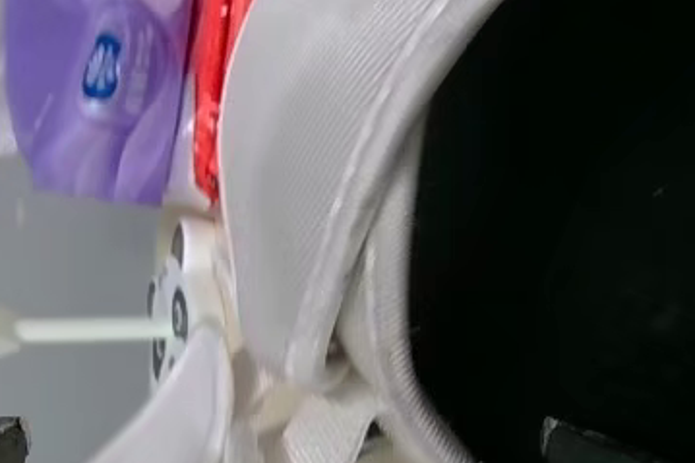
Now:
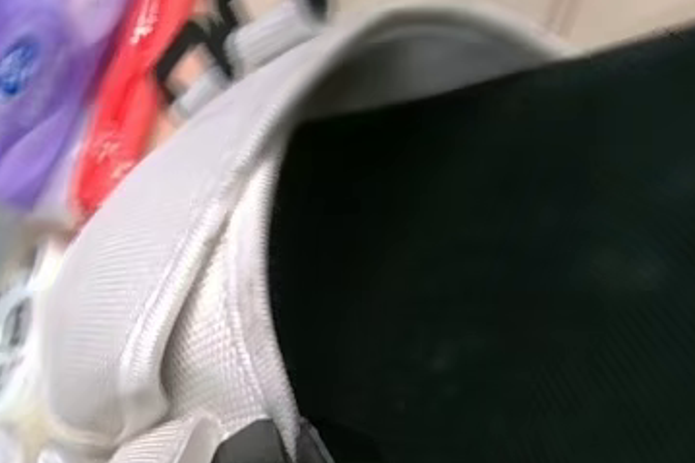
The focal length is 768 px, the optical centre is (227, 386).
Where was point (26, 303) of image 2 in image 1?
[180, 293]
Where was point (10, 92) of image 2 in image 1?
[105, 95]
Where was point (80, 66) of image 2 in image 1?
[169, 40]
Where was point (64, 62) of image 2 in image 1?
[153, 42]
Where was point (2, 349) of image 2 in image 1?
[173, 337]
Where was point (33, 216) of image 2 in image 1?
[166, 203]
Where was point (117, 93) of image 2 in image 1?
[208, 58]
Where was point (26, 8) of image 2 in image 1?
[98, 0]
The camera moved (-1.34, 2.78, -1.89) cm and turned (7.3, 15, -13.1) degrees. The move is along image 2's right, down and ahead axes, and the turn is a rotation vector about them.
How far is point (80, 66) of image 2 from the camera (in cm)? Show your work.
In image 1: (169, 40)
Lens distortion: small
Without the rotation = (169, 40) rotated by (-7.3, -15, 13.1) degrees = (38, 113)
Parallax in y = 113 - 66 = 47 px
Pixels from centre = 113 - 386 = -273 px
Depth = (focal length × move down - pixels from centre × move ahead) / parallax = (768 × 2.78 - (-273) × (-1.89)) / 47 = (2135.04 - 515.97) / 47 = 1619.07 / 47 = 34.4 cm
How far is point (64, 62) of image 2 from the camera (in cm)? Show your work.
In image 1: (153, 42)
Lens distortion: small
Without the rotation = (153, 42) rotated by (-7.3, -15, 13.1) degrees = (22, 110)
Parallax in y = 110 - 62 = 48 px
Pixels from centre = 110 - 386 = -276 px
Depth = (focal length × move down - pixels from centre × move ahead) / parallax = (768 × 2.78 - (-276) × (-1.89)) / 48 = (2135.04 - 521.64) / 48 = 1613.4 / 48 = 33.6 cm
